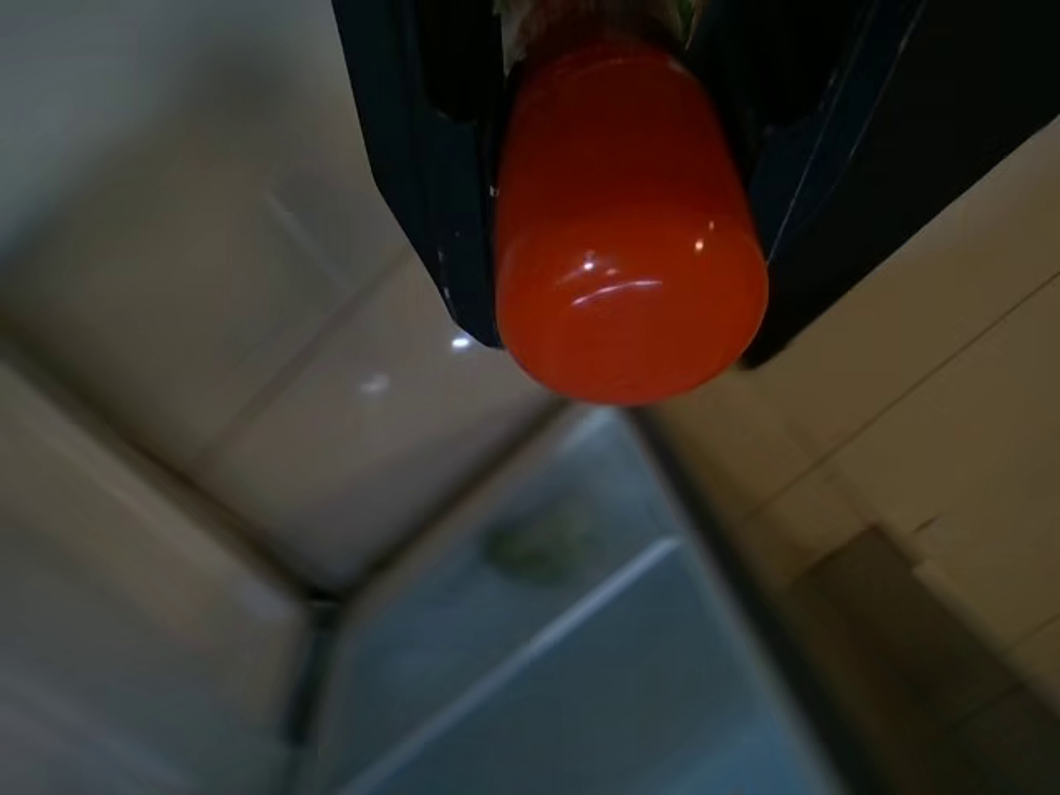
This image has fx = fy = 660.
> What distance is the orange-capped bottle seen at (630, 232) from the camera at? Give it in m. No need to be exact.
0.06
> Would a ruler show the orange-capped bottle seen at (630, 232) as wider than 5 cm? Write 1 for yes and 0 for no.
0
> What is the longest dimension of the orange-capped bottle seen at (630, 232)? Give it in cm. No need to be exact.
4
